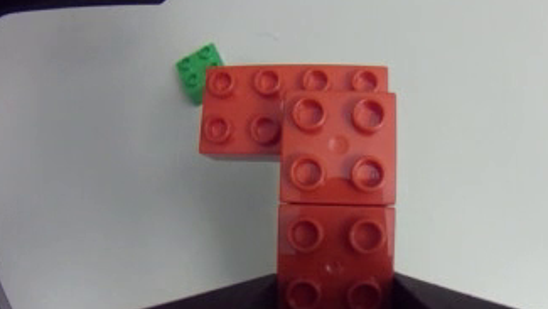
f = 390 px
(1) Please compare the point at (543, 247) and the point at (386, 14) and say which is nearer to the camera.
Solution: point at (543, 247)
(2) Let me know the depth of the point at (147, 188). Use meters. Number only.
Solution: 0.264
(3) Does the camera see the point at (53, 308) at a greater distance than the point at (464, 267)? (Y/N)
Solution: Y
(4) The point at (107, 306) farther than the point at (515, 276) by, in meters? Number only.
Solution: 0.045
(5) Judging from the image, how far is the point at (543, 247) from the point at (107, 306), in meters? Number only.
Solution: 0.303
(6) Please determine how far apart the point at (515, 276) and the point at (386, 14) are. Use meters. Number only.
Solution: 0.212
(7) Straight-line distance, the point at (464, 267) to the point at (147, 188), in meters? Number only.
Solution: 0.219
